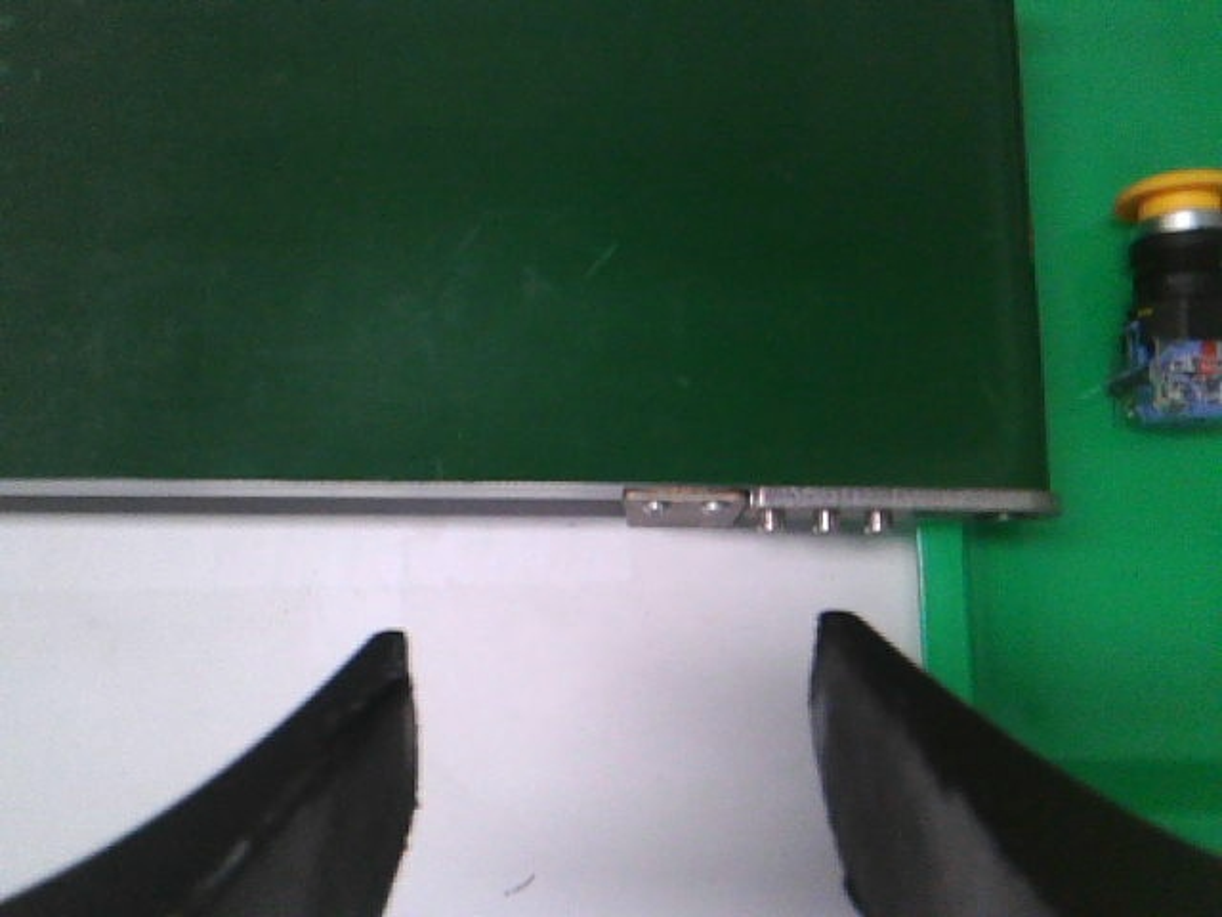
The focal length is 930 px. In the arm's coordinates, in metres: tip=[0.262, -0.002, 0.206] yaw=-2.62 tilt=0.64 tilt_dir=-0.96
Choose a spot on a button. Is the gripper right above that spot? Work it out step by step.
Button: at (1165, 304)
Spot straight below the gripper: (663, 699)
Gap right in the image: about 0.156 m
Gap up in the image: about 0.109 m
Image right, in the arm's axes = (cos(yaw), sin(yaw)) = (cos(-2.62), sin(-2.62)) = (-0.867, -0.498)
Image up, in the arm's axes = (-sin(yaw), cos(yaw)) = (0.498, -0.867)
Move = gap right * image right + gap up * image up = 0.156 * (-0.867, -0.498) + 0.109 * (0.498, -0.867) = (-0.081, -0.172) m
Goal = tip + move = (0.262, -0.002) + (-0.081, -0.172) = (0.181, -0.174) m
Length of the move = sqrt((-0.081)^2 + (-0.172)^2) = 0.190 m
Lined up (within 0.02 m)? 0.190 >= 0.02, so no
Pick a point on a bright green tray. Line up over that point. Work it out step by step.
Bright green tray: at (1100, 650)
Spot straight below the gripper: (663, 699)
Gap right in the image: about 0.126 m
Gap up in the image: about 0.009 m
Image right, in the arm's axes = (cos(yaw), sin(yaw)) = (cos(-2.62), sin(-2.62)) = (-0.867, -0.498)
Image up, in the arm's axes = (-sin(yaw), cos(yaw)) = (0.498, -0.867)
Move = gap right * image right + gap up * image up = 0.126 * (-0.867, -0.498) + 0.009 * (0.498, -0.867) = (-0.105, -0.071) m
Goal = tip + move = (0.262, -0.002) + (-0.105, -0.071) = (0.157, -0.073) m
Length of the move = sqrt((-0.105)^2 + (-0.071)^2) = 0.127 m
Lined up before moving (within 0.02 m)? 0.127 >= 0.02, so no
